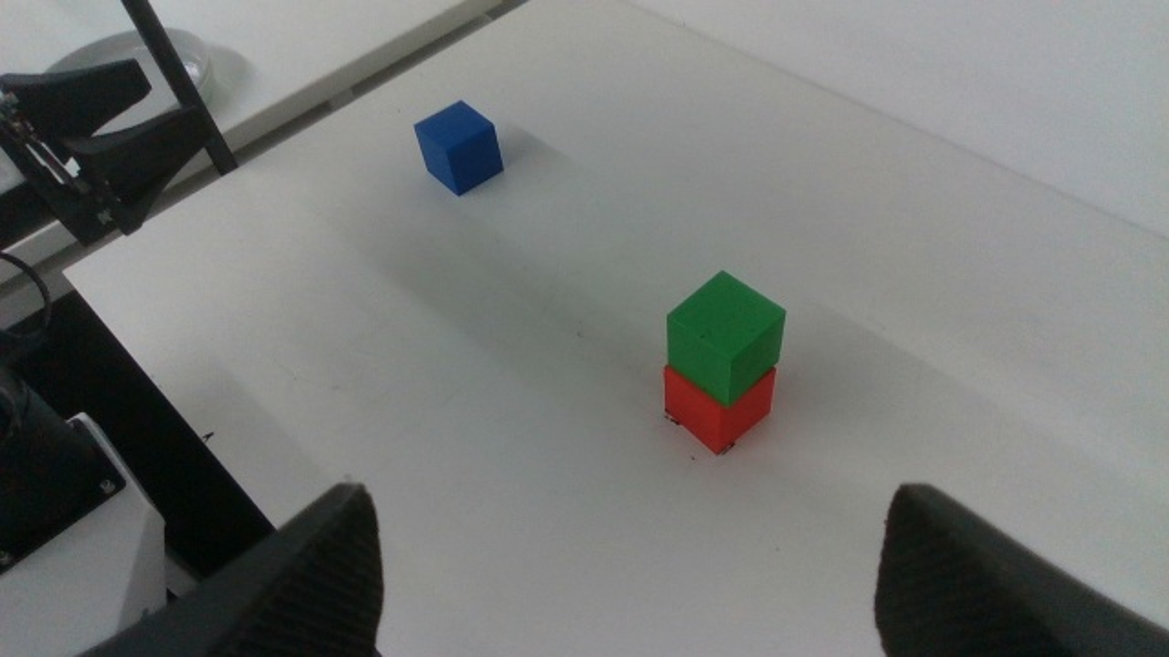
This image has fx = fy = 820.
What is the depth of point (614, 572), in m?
0.494
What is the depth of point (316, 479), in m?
0.552
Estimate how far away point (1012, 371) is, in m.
0.555
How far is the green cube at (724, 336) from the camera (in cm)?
48.9
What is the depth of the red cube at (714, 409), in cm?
52.8
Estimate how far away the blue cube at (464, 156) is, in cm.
66.8
